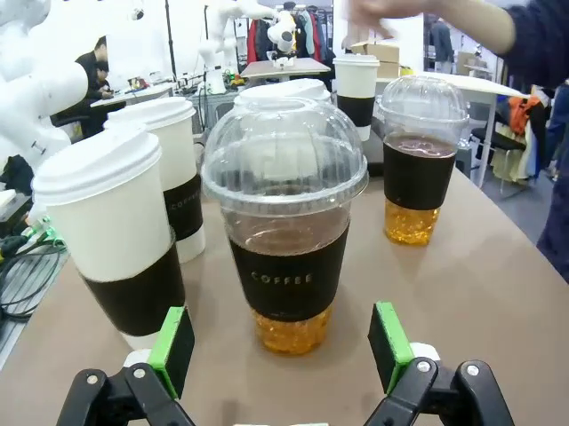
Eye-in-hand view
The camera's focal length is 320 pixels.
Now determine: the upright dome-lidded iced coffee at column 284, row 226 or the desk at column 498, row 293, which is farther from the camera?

the desk

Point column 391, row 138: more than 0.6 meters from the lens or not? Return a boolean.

false

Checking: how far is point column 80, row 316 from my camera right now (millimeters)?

roughly 268 millimeters

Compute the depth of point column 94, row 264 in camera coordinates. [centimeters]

roughly 17.2 centimeters

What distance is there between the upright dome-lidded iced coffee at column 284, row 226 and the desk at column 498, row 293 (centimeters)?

roughly 24.8 centimeters

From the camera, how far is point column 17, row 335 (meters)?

roughly 0.398 meters

